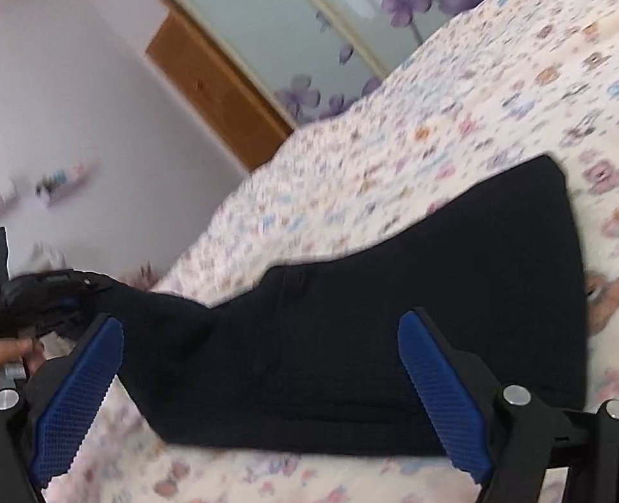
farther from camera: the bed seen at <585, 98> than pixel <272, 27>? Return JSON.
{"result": false}

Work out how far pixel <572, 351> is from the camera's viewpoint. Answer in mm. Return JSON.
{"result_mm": 150}

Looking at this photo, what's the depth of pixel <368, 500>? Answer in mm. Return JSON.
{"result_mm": 160}

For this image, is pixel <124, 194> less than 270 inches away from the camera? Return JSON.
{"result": true}

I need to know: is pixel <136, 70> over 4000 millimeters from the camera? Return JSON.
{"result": false}

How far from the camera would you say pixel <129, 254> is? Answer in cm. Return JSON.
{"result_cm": 263.3}

